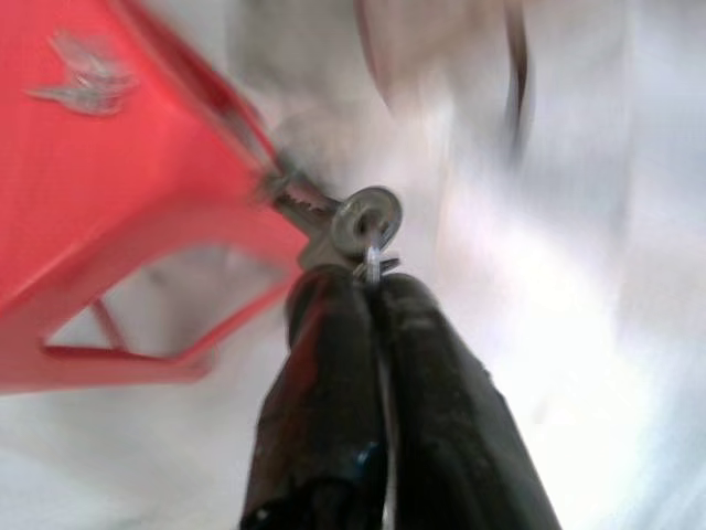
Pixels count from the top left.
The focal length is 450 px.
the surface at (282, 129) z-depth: 0.78 meters
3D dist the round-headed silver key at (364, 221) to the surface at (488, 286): 0.62 meters
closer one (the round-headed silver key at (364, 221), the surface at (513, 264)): The round-headed silver key at (364, 221)
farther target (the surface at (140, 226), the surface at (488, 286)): The surface at (488, 286)
